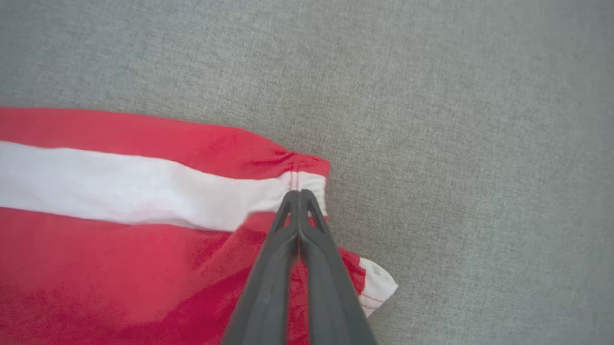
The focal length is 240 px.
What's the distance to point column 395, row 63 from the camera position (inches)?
5.6 inches.
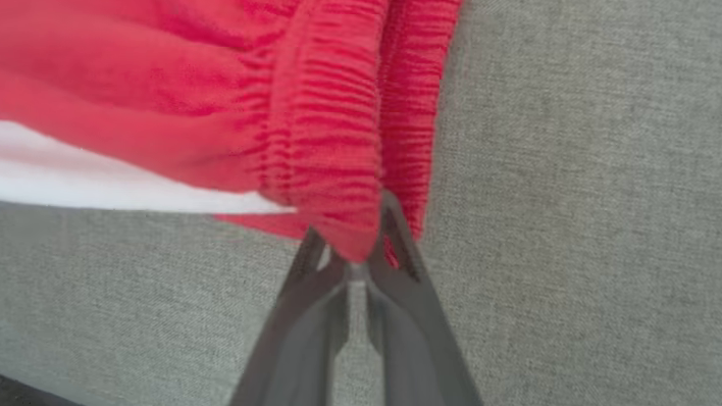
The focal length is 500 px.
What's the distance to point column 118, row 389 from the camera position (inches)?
7.3 inches.
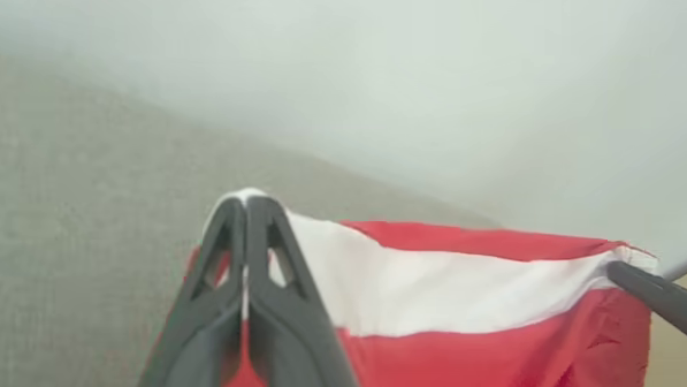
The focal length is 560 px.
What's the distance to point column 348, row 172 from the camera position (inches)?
28.3 inches.
